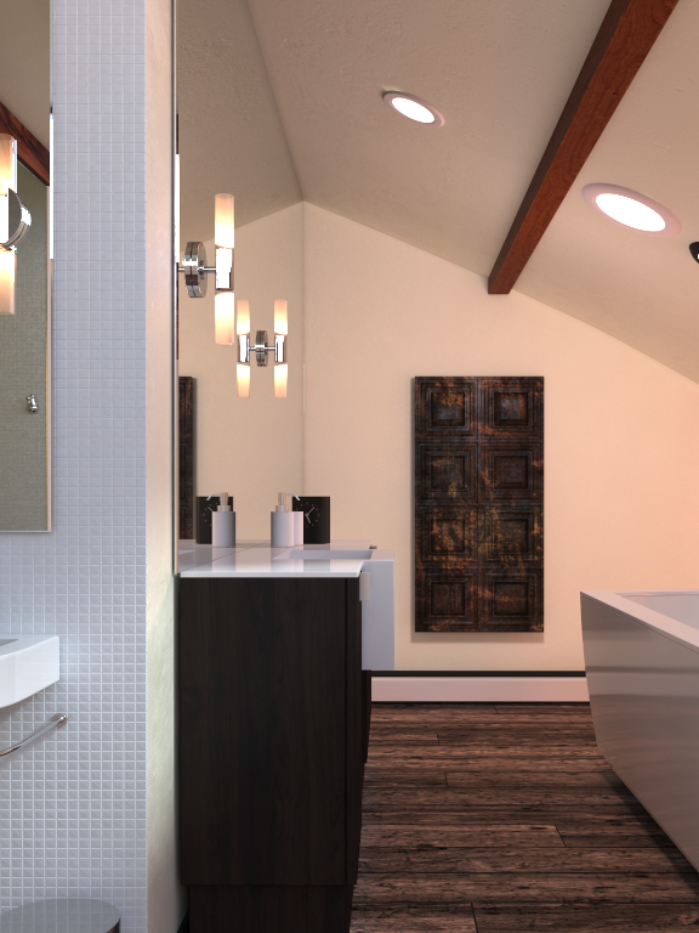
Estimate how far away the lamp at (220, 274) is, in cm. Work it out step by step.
Opposite edges: (217, 193), (218, 344)
True size ~ 33.5 cm
Apparent size = sqrt((218 - 217)**2 + (344 - 193)**2) = 151 px
Focal length ~ 1080 px
Depth = focal length * true size / apparent size = 1080 * 33.5 / 151 = 239.6 cm
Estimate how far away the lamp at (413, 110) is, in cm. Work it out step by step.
Opposite edges: (383, 94), (444, 122)
True size ~ 22.4 cm
Apparent size = sqrt((444 - 383)**2 + (122 - 94)**2) = 67 px
Depth = focal length * true size / apparent size = 1080 * 22.4 / 67 = 361.1 cm
